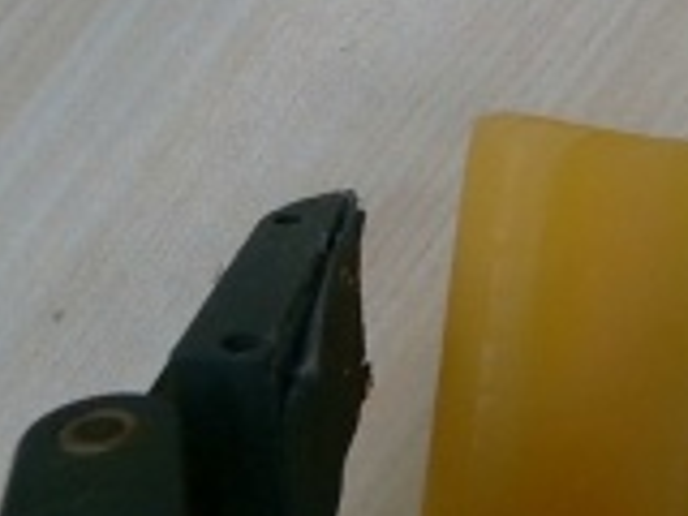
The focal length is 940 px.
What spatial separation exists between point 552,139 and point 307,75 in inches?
2.85

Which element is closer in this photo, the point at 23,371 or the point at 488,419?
the point at 488,419

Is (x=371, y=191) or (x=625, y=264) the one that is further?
(x=371, y=191)

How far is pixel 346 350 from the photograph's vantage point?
98 mm

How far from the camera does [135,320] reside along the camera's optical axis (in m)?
0.164

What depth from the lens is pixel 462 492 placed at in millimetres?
100

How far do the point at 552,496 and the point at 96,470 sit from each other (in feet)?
0.158

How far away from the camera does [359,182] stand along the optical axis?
159mm

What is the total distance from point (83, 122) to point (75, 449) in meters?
0.104

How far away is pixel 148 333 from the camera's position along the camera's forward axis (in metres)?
0.164

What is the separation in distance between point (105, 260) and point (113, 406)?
9.2cm

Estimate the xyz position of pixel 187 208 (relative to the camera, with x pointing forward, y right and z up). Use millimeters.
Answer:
(163, -26, 9)

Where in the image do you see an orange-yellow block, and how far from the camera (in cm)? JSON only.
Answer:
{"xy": [582, 432], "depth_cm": 9.6}

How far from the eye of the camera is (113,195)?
165mm

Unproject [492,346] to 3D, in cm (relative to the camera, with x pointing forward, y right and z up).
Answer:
(9.9, 1.6, -0.9)

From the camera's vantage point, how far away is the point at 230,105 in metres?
0.162

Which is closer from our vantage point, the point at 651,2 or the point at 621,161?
the point at 621,161

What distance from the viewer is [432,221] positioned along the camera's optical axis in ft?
0.516
